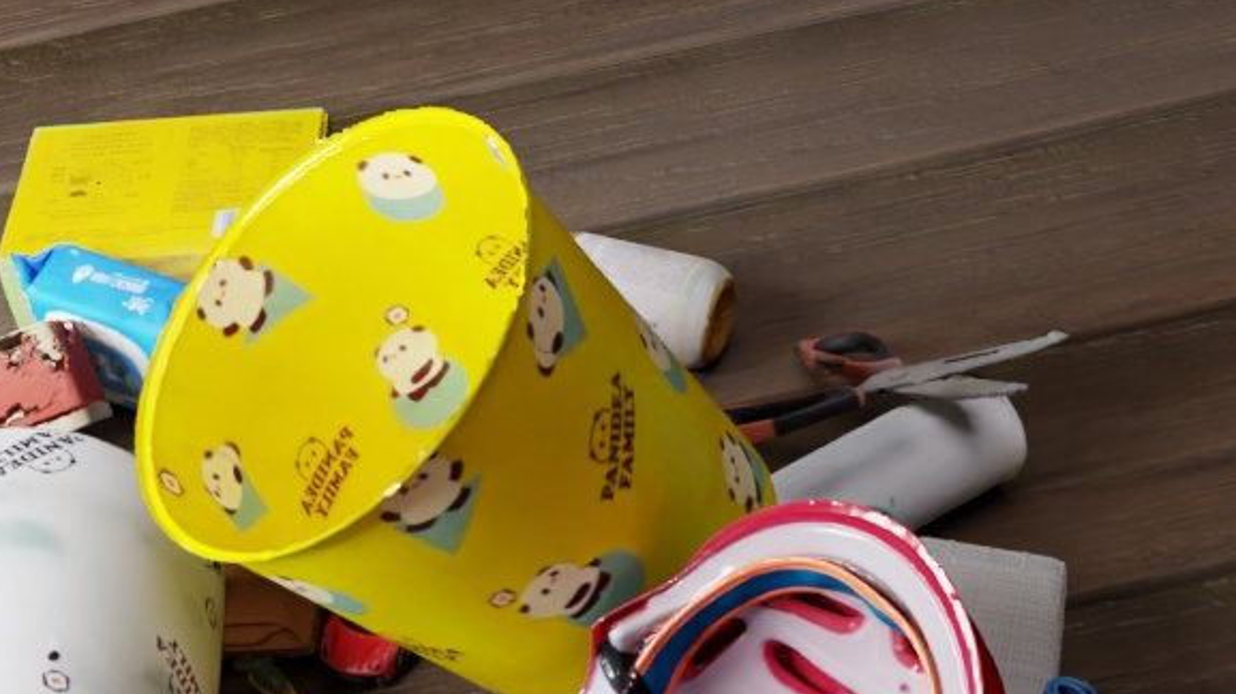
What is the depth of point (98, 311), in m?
1.20
